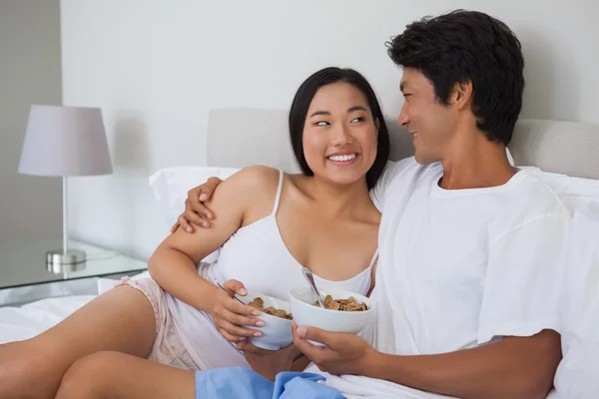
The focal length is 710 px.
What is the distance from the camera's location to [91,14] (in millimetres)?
3424

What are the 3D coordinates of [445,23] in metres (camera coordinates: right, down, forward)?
(0.30, -0.37, 1.46)

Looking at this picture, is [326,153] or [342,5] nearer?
[326,153]

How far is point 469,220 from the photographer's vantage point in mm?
1379

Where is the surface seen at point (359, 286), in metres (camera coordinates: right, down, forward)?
(0.14, 0.20, 1.62)

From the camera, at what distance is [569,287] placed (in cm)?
120

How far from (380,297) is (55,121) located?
6.14 feet

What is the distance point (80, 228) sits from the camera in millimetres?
3676

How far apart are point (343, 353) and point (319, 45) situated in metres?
1.22

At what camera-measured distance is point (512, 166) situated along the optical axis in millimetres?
1484

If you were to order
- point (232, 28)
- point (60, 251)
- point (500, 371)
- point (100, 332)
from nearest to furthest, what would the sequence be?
point (500, 371), point (100, 332), point (232, 28), point (60, 251)

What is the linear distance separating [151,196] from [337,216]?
5.09ft

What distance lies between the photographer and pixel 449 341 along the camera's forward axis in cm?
135

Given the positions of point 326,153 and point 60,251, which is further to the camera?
point 60,251

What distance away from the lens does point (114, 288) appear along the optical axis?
1691 mm

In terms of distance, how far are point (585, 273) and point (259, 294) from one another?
2.27 feet

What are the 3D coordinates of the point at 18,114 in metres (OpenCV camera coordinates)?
(-1.41, -0.43, 3.53)

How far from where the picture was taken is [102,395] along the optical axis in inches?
49.1

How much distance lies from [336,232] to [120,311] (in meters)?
0.53

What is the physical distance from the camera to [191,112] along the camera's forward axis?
2.79 meters

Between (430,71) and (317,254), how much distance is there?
49 cm

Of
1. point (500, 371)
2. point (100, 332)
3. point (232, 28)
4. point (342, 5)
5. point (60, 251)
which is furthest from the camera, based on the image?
point (60, 251)

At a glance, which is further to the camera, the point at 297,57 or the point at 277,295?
the point at 297,57
